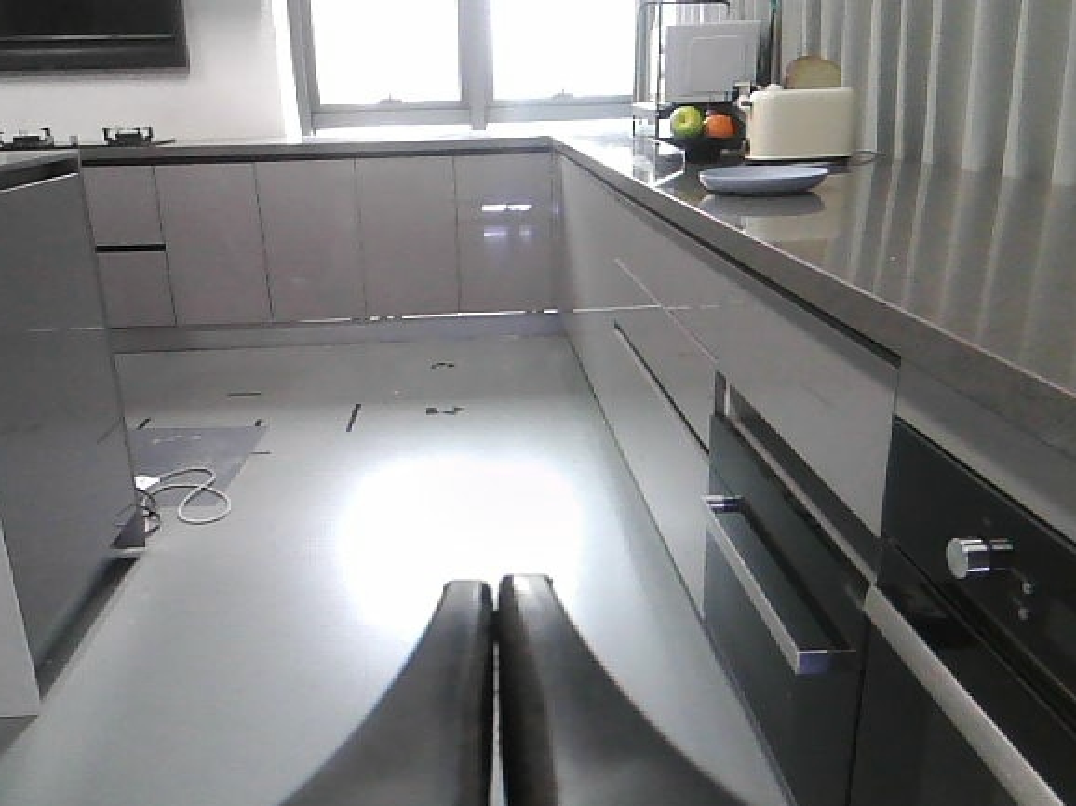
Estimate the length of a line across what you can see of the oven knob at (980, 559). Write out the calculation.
Actual size ≈ 4.7 cm
Opposite edges: (946, 559), (1009, 559)
Size in the image = 1009 - 946 = 63 px
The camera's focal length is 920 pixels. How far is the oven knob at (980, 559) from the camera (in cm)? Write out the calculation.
Distance from the camera = focal length * actual size / size in the image = 920 * 4.7 / 63 = 68.6 cm
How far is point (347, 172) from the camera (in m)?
3.713
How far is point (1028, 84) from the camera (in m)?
1.572
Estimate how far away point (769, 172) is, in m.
1.674
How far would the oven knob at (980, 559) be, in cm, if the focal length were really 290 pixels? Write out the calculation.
Distance from the camera = focal length * actual size / size in the image = 290 * 4.7 / 63 = 21.6 cm
